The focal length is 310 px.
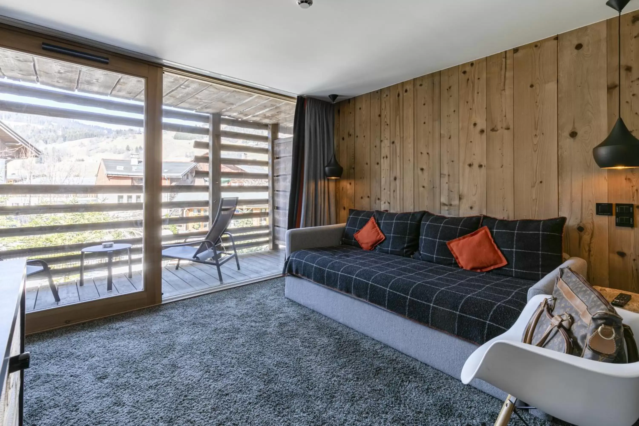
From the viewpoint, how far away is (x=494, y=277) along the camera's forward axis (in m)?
2.21

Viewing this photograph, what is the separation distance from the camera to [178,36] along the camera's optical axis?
2412mm

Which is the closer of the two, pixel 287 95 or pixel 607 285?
pixel 607 285

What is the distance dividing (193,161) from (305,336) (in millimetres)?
3172

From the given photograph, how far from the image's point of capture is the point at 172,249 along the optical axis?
12.3ft

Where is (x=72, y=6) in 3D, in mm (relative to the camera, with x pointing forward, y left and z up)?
(2023, 1623, 1359)

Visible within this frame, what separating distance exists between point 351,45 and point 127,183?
7.71 ft

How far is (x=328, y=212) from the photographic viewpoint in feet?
13.7

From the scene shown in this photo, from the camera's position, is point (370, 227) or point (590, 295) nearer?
point (590, 295)

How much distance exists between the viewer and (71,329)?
2461 millimetres

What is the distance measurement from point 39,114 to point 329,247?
2.72 metres

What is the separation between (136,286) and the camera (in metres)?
2.92

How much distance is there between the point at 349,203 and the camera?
412 cm

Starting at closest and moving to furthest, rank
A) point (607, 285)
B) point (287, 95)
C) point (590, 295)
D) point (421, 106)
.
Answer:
1. point (590, 295)
2. point (607, 285)
3. point (421, 106)
4. point (287, 95)

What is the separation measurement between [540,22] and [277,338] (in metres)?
2.99

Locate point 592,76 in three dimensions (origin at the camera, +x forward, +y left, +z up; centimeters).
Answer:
(221, -196, 98)

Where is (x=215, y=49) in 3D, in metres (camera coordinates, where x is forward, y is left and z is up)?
(2.64, 0.90, 1.40)

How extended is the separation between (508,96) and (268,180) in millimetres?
3637

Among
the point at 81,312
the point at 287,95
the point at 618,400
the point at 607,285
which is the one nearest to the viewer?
the point at 618,400

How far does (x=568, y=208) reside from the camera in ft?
7.66

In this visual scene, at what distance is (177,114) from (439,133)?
3395 mm

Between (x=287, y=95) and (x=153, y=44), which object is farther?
(x=287, y=95)

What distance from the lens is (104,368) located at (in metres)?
1.91
